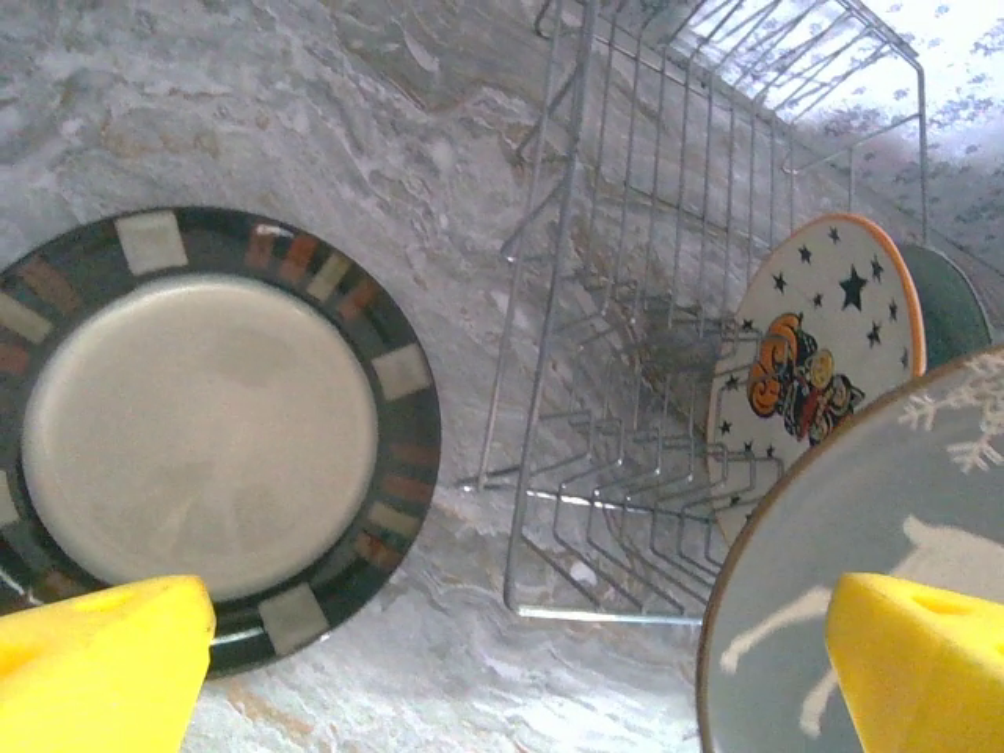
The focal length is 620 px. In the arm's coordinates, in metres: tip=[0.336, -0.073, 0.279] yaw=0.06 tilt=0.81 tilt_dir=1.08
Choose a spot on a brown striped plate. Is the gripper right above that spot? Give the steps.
Brown striped plate: pixel (206, 425)
Spot straight below the gripper: (278, 541)
Error right in the image ≈ -0.039 m
Error up in the image ≈ 0.057 m
Image right, in the arm's axes = (cos(yaw), sin(yaw)) = (cos(0.06), sin(0.06)) = (0.998, 0.060)
Image up, in the arm's axes = (-sin(yaw), cos(yaw)) = (-0.060, 0.998)
Move = error right · image right + error up · image up = -0.039 · (0.998, 0.060) + 0.057 · (-0.060, 0.998) = (-0.042, 0.055) m
New position = tip + move = (0.336, -0.073) + (-0.042, 0.055) = (0.294, -0.018) m
Length of the move = √((-0.042)² + 0.055²) = 0.069 m
Lined up (within 0.02 m)? 0.069 ≥ 0.02, so no
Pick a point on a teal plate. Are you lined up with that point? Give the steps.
Teal plate: pixel (949, 300)
Spot straight below the gripper: (278, 541)
Error right in the image ≈ 0.304 m
Error up in the image ≈ 0.126 m
Image right, in the arm's axes = (cos(yaw), sin(yaw)) = (cos(0.06), sin(0.06)) = (0.998, 0.060)
Image up, in the arm's axes = (-sin(yaw), cos(yaw)) = (-0.060, 0.998)
Move = error right · image right + error up · image up = 0.304 · (0.998, 0.060) + 0.126 · (-0.060, 0.998) = (0.296, 0.144) m
New position = tip + move = (0.336, -0.073) + (0.296, 0.144) = (0.632, 0.071) m
Length of the move = √(0.296² + 0.144²) = 0.329 m
Lined up (within 0.02 m)? 0.329 ≥ 0.02, so no
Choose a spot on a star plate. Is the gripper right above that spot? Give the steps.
Star plate: pixel (800, 361)
Spot straight below the gripper: (278, 541)
Error right in the image ≈ 0.289 m
Error up in the image ≈ 0.109 m
Image right, in the arm's axes = (cos(yaw), sin(yaw)) = (cos(0.06), sin(0.06)) = (0.998, 0.060)
Image up, in the arm's axes = (-sin(yaw), cos(yaw)) = (-0.060, 0.998)
Move = error right · image right + error up · image up = 0.289 · (0.998, 0.060) + 0.109 · (-0.060, 0.998) = (0.282, 0.126) m
New position = tip + move = (0.336, -0.073) + (0.282, 0.126) = (0.618, 0.053) m
Length of the move = √(0.282² + 0.126²) = 0.309 m
Lined up (within 0.02 m)? 0.309 ≥ 0.02, so no
